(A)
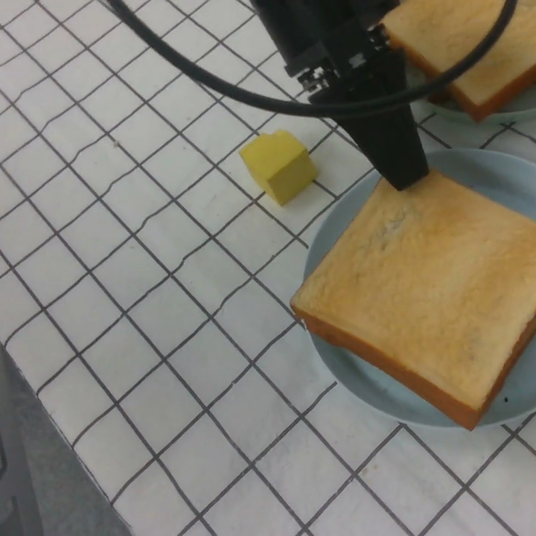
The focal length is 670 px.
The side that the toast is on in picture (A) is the right.
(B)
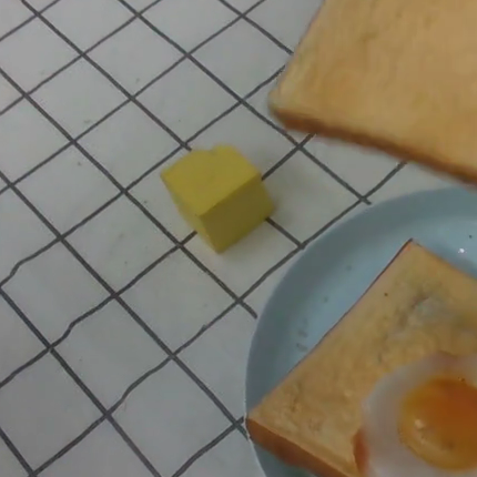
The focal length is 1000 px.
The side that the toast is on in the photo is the right.
